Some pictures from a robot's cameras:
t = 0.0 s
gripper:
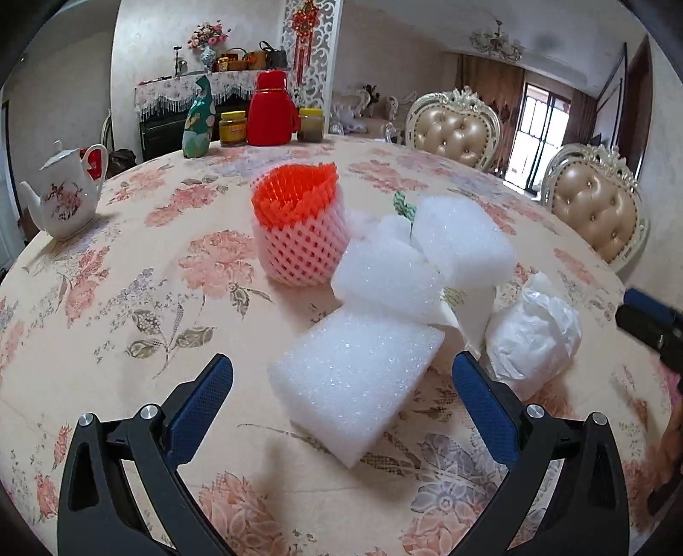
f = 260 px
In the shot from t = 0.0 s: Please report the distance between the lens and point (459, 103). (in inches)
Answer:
41.3
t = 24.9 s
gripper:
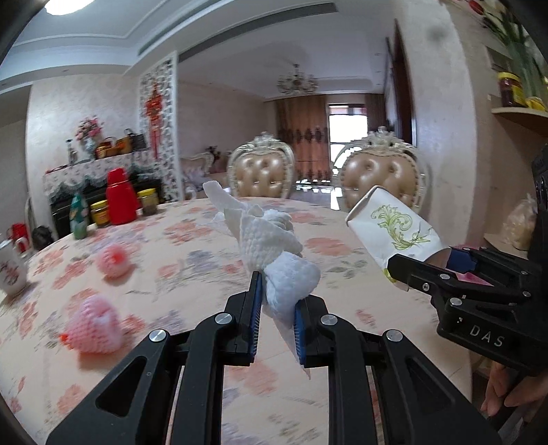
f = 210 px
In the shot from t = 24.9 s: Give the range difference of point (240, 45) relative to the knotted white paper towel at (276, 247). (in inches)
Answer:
77.6
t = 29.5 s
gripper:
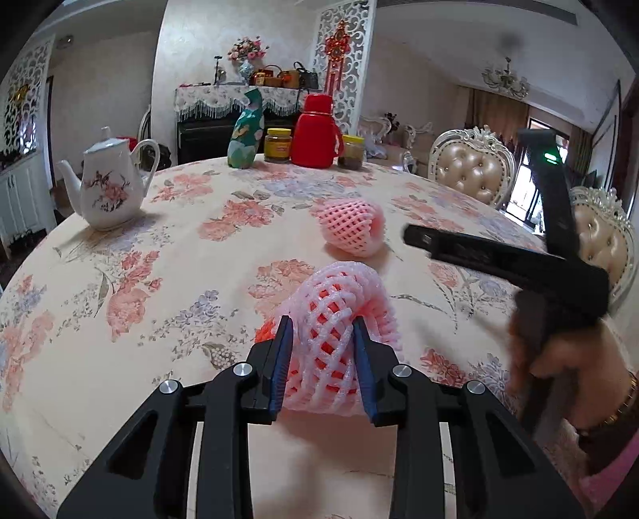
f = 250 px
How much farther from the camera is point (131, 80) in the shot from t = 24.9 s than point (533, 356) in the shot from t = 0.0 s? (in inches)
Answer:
77.7
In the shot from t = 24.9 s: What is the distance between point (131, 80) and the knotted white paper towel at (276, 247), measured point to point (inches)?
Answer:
142.2
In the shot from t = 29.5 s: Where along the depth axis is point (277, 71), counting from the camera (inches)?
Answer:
81.1
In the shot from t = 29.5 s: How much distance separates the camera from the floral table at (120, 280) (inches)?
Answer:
8.4
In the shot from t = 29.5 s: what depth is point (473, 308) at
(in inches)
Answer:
10.2
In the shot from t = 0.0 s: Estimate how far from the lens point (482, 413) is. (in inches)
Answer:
3.1
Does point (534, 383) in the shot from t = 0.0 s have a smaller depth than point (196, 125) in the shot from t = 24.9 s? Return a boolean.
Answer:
True
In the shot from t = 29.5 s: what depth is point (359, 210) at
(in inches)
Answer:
11.5
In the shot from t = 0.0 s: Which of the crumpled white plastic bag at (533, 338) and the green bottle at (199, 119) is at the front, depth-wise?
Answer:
crumpled white plastic bag
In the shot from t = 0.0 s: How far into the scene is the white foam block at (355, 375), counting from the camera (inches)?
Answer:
3.9
